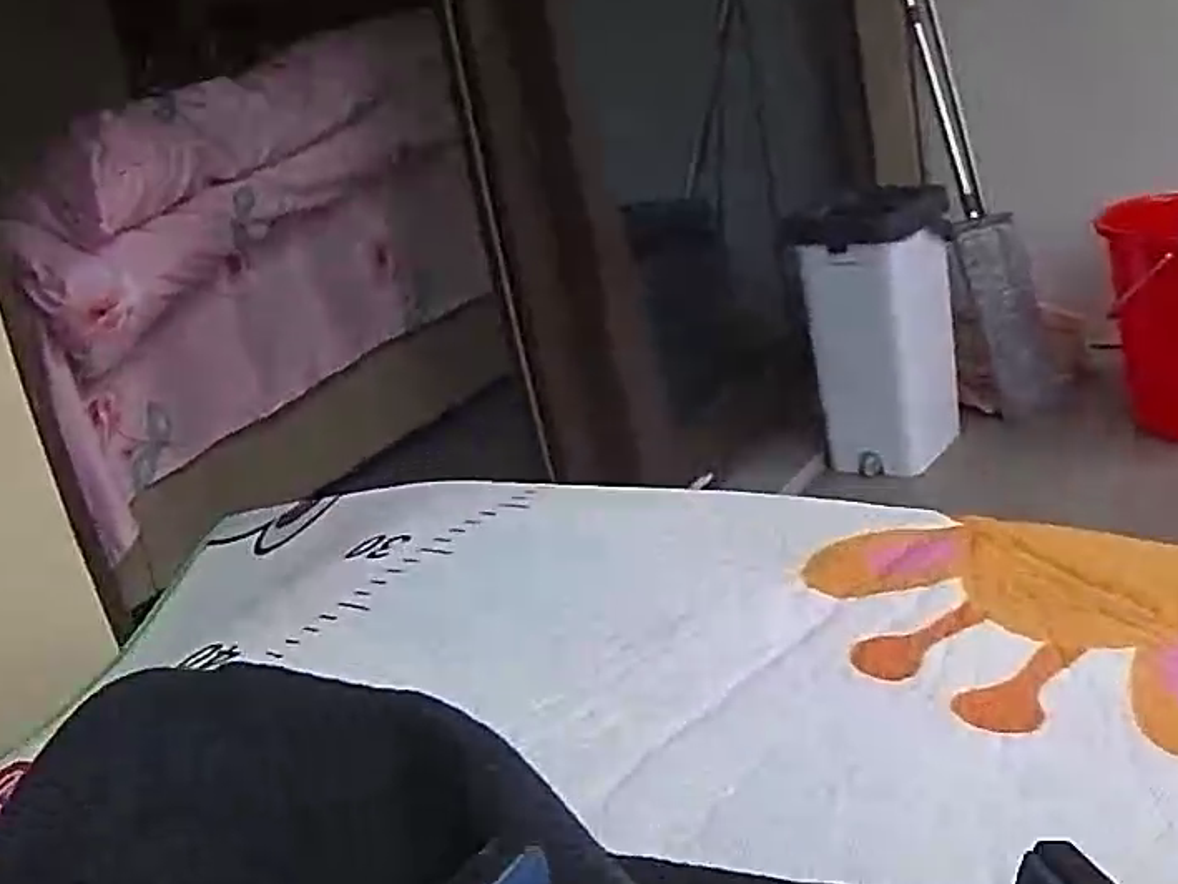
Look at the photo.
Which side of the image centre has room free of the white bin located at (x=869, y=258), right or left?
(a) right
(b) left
(b) left
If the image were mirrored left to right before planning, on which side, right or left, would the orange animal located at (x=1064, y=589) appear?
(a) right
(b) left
(b) left
